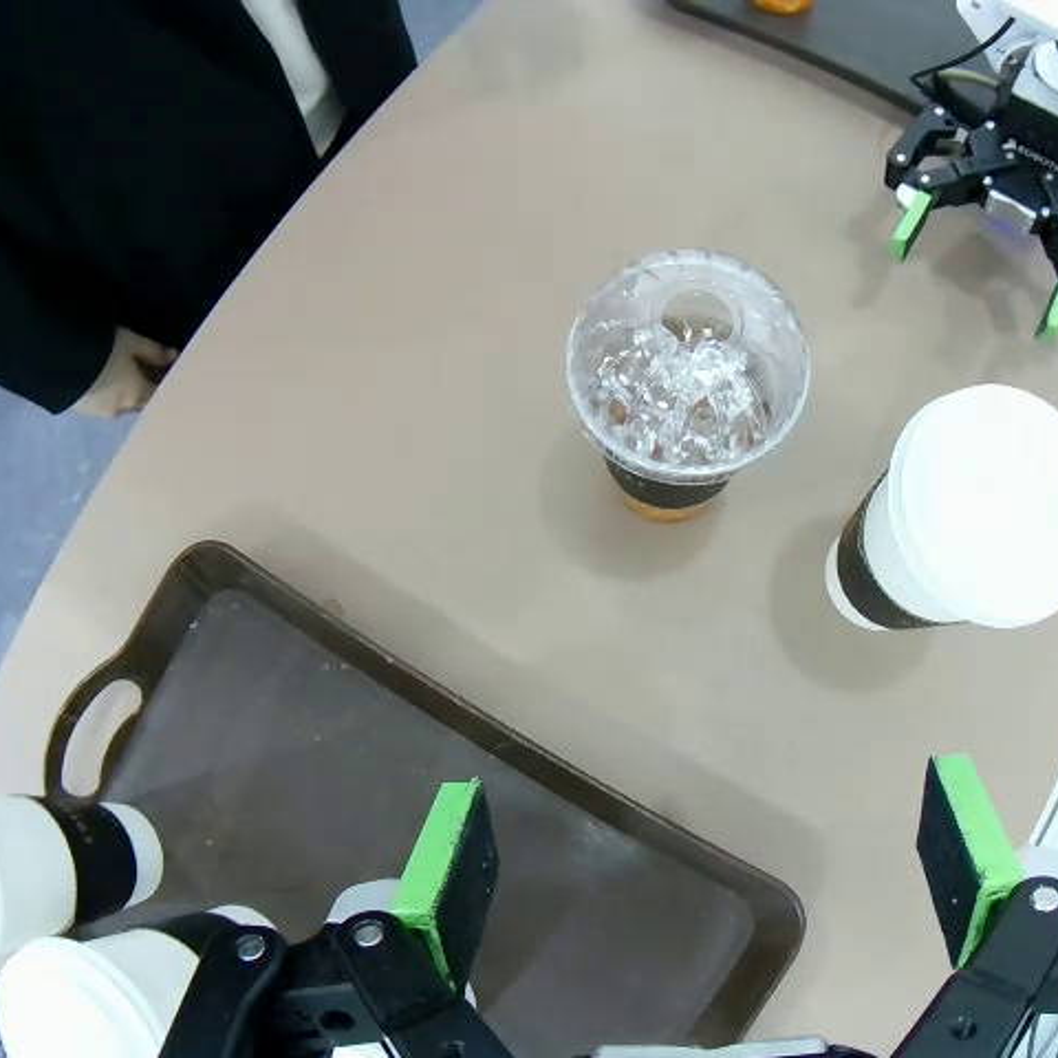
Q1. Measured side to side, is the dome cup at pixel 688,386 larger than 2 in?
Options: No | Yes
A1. Yes

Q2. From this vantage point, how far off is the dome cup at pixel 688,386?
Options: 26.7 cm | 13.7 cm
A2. 26.7 cm

